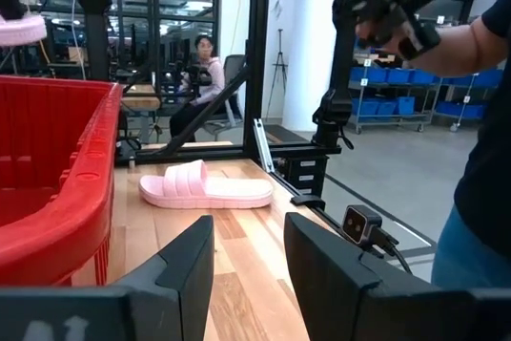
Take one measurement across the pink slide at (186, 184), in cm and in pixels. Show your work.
Actual size ~ 25.5 cm
Opposite edges: (139, 185), (270, 183)
Apparent size = sqrt((270 - 139)**2 + (185 - 183)**2) = 131 px
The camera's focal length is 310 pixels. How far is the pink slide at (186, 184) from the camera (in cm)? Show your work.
Distance from the camera = focal length * actual size / apparent size = 310 * 25.5 / 131 = 60.3 cm
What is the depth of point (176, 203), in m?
0.562
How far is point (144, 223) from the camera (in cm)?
50.6
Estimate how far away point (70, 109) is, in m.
0.565
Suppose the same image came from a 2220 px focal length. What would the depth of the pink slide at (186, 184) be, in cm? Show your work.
Distance from the camera = focal length * actual size / apparent size = 2220 * 25.5 / 131 = 432.1 cm
